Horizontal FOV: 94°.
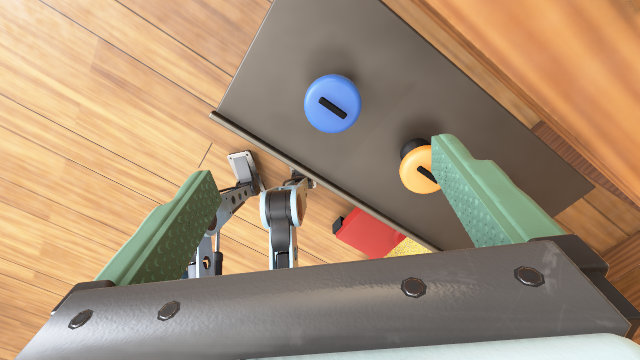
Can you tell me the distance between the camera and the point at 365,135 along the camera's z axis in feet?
0.831

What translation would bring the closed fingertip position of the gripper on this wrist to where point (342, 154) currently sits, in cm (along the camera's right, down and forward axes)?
(2.0, -1.7, 11.0)

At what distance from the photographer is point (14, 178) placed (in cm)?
122.1

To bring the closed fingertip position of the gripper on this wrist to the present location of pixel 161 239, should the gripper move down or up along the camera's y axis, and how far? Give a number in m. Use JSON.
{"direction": "down", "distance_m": 0.027}

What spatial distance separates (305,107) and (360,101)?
3.8 centimetres

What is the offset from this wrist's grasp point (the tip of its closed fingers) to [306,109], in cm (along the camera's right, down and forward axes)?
(-0.9, -4.4, 5.3)

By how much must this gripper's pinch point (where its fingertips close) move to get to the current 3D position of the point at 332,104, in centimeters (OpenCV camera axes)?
(0.9, -4.6, 4.8)

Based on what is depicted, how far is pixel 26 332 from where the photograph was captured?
178.7 cm

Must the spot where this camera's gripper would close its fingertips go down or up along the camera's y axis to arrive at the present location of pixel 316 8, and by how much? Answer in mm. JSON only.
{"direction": "up", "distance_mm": 113}

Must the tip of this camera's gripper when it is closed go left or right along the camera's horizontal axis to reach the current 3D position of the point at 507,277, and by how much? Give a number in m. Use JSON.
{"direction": "right", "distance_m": 0.035}

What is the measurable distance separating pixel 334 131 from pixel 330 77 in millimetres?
37

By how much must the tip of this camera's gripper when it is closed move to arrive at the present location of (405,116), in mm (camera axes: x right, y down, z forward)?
(70, -47, 91)

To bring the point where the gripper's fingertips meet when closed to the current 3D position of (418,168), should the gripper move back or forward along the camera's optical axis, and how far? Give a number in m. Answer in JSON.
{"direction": "forward", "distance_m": 0.071}

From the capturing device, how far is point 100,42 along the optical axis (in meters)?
0.948

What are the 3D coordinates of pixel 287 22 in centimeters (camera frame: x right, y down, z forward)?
(-2.3, -11.1, 21.1)

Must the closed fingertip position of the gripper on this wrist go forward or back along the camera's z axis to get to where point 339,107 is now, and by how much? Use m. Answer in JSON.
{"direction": "forward", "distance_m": 0.051}

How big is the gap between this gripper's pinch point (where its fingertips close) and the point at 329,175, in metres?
0.122

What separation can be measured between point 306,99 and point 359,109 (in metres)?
0.037

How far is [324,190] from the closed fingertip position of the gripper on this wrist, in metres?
1.066

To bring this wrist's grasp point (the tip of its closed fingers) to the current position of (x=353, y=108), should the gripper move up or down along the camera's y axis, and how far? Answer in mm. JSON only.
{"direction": "up", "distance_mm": 44}
